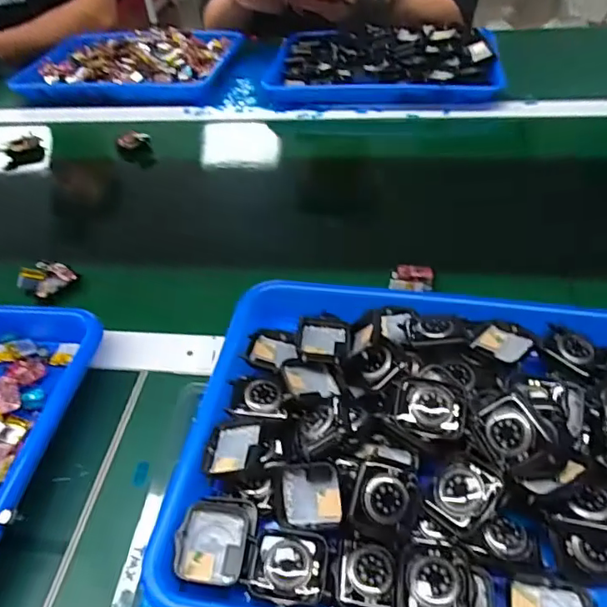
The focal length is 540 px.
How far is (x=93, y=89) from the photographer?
832 millimetres

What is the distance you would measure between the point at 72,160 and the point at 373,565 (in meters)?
1.387

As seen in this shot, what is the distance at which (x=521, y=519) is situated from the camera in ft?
0.968

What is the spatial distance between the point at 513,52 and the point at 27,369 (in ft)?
3.483

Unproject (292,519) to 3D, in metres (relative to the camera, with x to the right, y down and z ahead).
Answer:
(-0.007, 0.126, 0.316)

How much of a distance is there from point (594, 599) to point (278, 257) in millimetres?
874

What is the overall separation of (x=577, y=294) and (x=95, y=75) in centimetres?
92.8

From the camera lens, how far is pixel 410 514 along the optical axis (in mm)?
295

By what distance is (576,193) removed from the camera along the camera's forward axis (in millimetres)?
1012

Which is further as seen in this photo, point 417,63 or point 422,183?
point 422,183

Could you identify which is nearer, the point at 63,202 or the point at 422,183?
the point at 422,183

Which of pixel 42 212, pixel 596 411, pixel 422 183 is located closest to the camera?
pixel 596 411

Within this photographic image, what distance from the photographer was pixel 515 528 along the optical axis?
0.971 ft

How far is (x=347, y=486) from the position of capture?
0.304 meters

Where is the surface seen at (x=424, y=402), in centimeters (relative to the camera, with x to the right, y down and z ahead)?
(7.2, 5.8, 31.9)

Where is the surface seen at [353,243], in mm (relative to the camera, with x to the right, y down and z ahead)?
(107, -126, 1143)

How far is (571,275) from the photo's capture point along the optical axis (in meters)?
1.025

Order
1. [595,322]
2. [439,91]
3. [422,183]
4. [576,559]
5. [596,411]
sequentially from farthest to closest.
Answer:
1. [422,183]
2. [439,91]
3. [595,322]
4. [596,411]
5. [576,559]

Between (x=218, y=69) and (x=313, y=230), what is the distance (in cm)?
41.0

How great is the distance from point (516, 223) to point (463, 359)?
792 mm

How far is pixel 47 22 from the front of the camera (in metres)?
1.000

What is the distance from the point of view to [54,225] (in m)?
1.412

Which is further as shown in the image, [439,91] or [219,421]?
[439,91]
